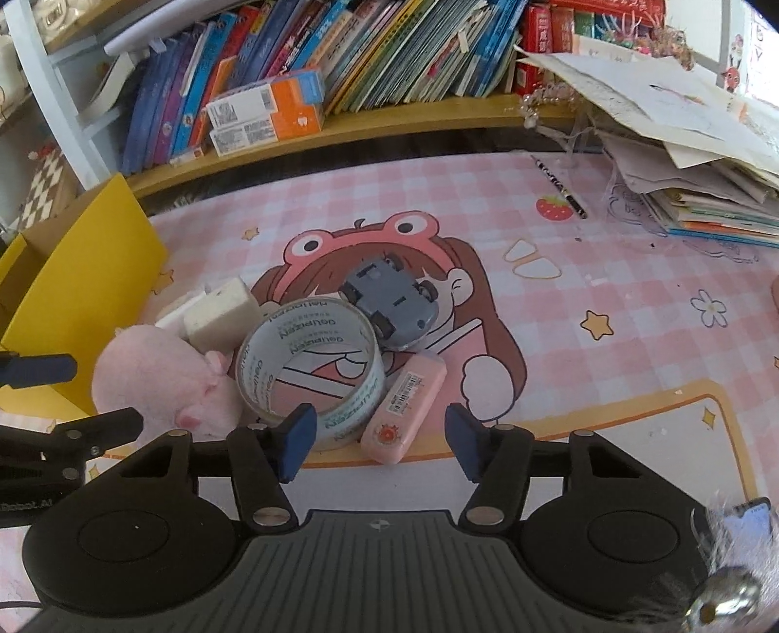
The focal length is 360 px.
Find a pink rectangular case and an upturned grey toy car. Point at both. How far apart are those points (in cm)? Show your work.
Pink rectangular case: at (407, 407), depth ≈ 19.4 cm
Upturned grey toy car: at (390, 302), depth ≈ 21.2 cm
Offset across the image ≈ 5.8 cm
Depth offset = 21.2 − 19.4 = 1.8 cm
Straight-line distance = √(offset across the image² + depth offset²) = √(5.8² + 1.8²) = 6.1 cm
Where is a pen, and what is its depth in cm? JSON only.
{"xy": [560, 188], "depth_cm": 32.5}
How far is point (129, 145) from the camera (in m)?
0.429
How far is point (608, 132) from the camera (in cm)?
27.5
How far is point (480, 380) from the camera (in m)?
0.216
